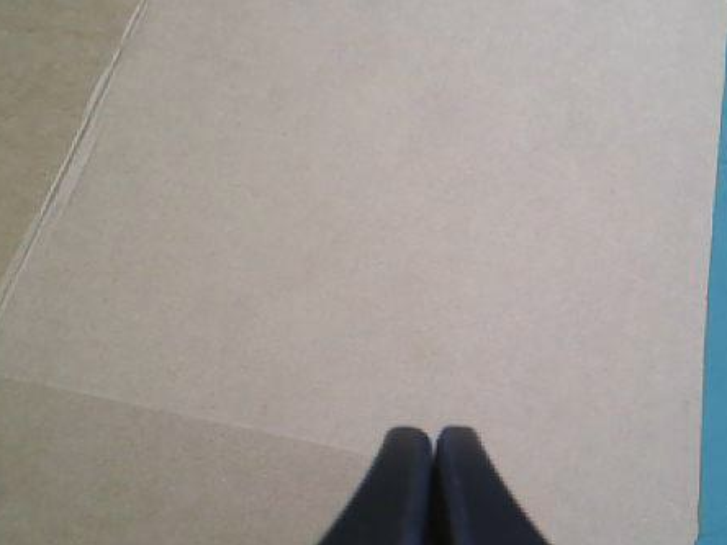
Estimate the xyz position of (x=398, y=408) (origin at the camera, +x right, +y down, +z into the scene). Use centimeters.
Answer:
(1.4, 5.3, 31.7)

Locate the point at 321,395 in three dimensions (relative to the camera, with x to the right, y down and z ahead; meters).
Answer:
(-0.016, 0.048, 0.320)

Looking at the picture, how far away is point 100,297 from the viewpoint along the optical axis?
0.340 m

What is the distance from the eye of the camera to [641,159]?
1.202 feet

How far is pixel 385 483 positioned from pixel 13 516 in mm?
248

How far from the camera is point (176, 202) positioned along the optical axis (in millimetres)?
359

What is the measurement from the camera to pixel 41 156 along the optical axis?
369 mm

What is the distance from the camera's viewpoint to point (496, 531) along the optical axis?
0.088 m

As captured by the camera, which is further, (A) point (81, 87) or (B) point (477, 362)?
(A) point (81, 87)

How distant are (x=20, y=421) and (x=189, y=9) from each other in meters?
0.210

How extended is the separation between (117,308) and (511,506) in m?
0.270

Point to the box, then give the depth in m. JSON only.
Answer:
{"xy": [393, 164], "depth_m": 0.368}

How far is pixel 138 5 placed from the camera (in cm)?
40.7

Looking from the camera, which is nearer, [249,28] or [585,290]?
[585,290]

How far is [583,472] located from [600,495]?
0.010m

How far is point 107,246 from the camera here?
13.79 inches

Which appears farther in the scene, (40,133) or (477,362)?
(40,133)

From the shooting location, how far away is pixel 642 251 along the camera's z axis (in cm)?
34.6
